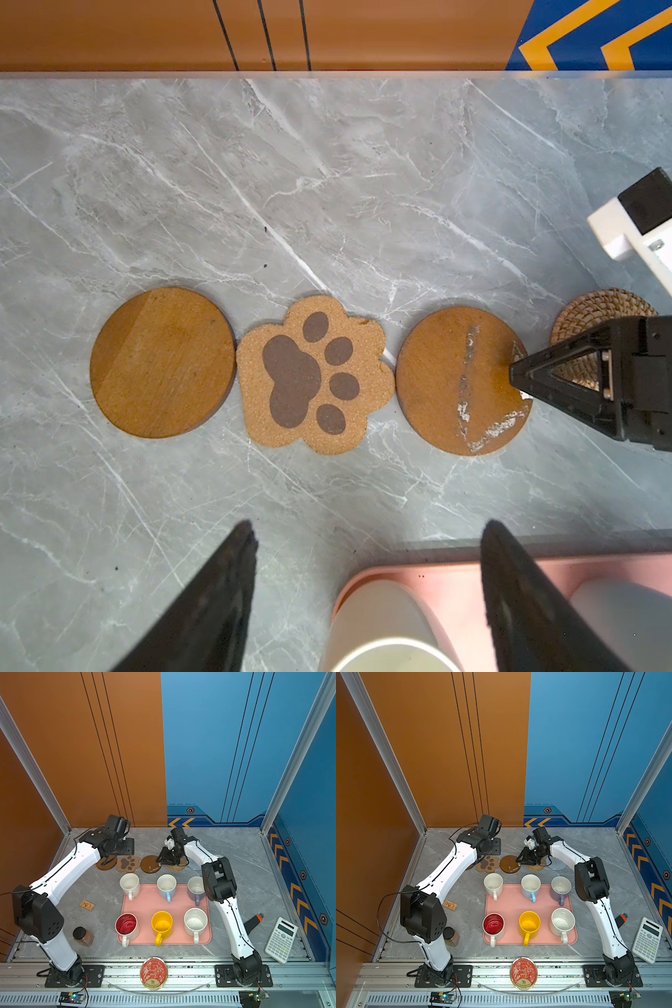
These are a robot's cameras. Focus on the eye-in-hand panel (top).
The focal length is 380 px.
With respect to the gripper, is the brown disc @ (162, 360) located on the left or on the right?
left

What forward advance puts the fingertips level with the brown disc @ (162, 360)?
~0.192 m

